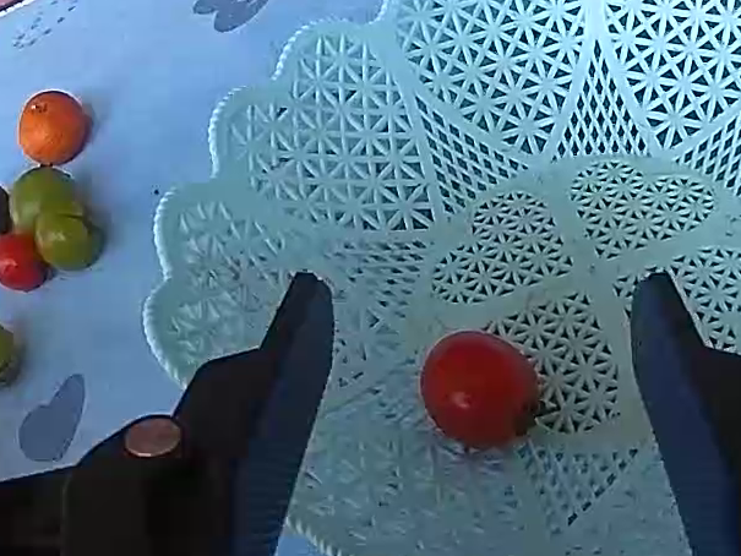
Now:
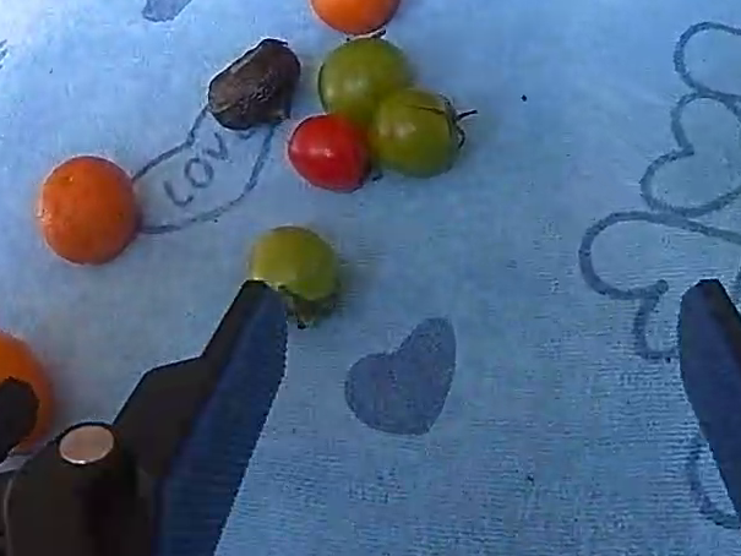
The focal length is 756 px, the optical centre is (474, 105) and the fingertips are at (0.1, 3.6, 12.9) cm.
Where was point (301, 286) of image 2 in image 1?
out of view
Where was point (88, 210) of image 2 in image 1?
out of view
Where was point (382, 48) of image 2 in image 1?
[51, 174]
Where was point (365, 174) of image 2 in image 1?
[43, 274]
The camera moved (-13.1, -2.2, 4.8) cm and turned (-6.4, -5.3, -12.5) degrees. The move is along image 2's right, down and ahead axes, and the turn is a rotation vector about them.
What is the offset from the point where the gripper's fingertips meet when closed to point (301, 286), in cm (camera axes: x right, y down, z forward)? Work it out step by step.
Same point in image 1: out of view, so can't triangulate
Depth by eye: about 21.1 cm
Right of the camera: about -5.0 cm
Down from the camera: about 5.3 cm
From the fingertips = (right, down, depth) - fingertips = (-5.0, 5.3, 21.1) - (0.1, 3.6, 12.9) = (-5.1, 1.7, 8.2) cm
If I closed now, would that point be between the fingertips? no
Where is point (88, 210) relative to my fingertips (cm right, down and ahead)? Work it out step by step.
Same point in image 1: out of view, so can't triangulate
Depth by eye: about 23.7 cm
Right of the camera: about -13.5 cm
Down from the camera: about 3.6 cm
From the fingertips = (right, down, depth) - fingertips = (-13.5, 3.6, 23.7) - (0.1, 3.6, 12.9) = (-13.6, 0.0, 10.8) cm
If I closed now, would that point be between the fingertips? no
